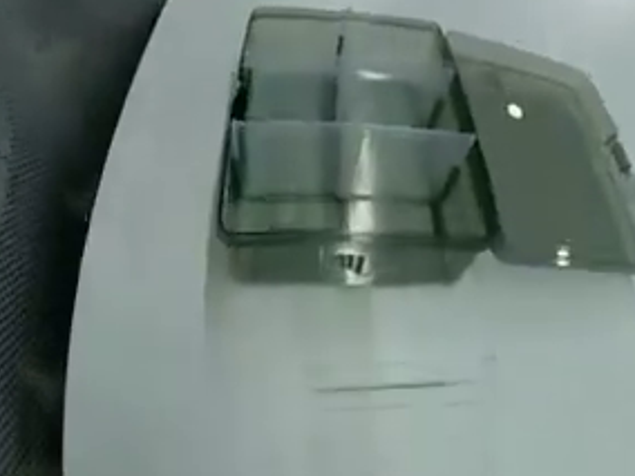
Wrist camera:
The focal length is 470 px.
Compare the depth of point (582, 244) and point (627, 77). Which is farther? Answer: point (627, 77)
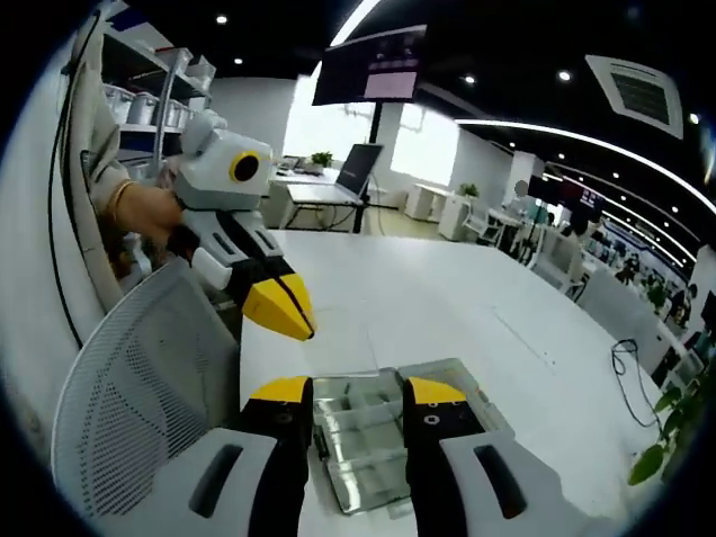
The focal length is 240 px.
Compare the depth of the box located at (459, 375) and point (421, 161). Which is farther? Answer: point (421, 161)
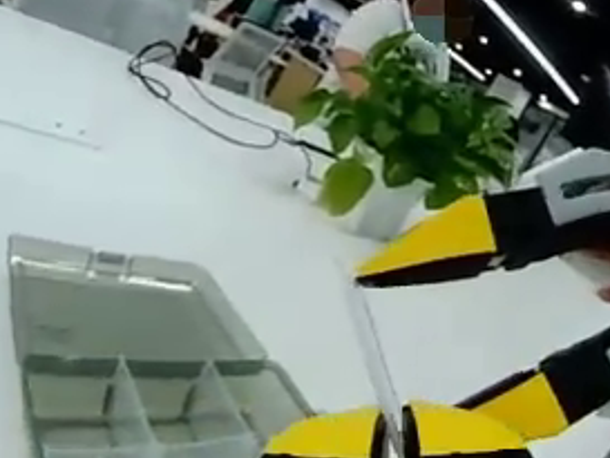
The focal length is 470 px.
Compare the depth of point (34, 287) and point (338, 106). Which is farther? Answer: point (338, 106)
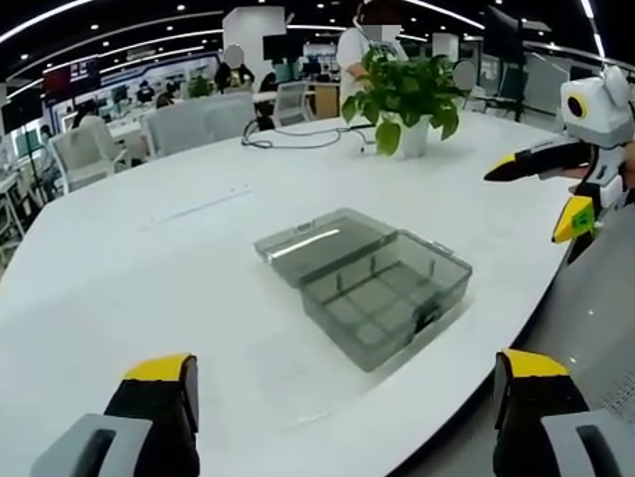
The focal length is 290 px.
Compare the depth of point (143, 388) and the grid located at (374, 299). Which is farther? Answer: grid located at (374, 299)
